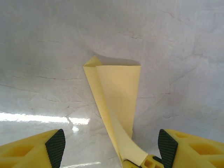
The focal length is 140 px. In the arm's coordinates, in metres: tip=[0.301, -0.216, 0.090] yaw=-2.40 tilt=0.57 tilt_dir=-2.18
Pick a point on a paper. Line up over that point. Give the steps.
Paper: pixel (117, 98)
Spot straight below the gripper: (75, 98)
Error right in the picture ≈ 0.050 m
Error up in the picture ≈ -0.009 m
Picture right, in the arm's axes = (cos(yaw), sin(yaw)) = (cos(-2.40), sin(-2.40)) = (-0.737, -0.675)
Picture up, in the arm's axes = (-sin(yaw), cos(yaw)) = (0.675, -0.737)
Move = error right · picture right + error up · picture up = 0.050 · (-0.737, -0.675) + (-0.009) · (0.675, -0.737) = (-0.043, -0.027) m
Goal = tip + move = (0.301, -0.216) + (-0.043, -0.027) = (0.258, -0.243) m
Length of the move = √((-0.043)² + (-0.027)²) = 0.051 m
Lined up before the move (within 0.02 m)? 0.051 ≥ 0.02, so no
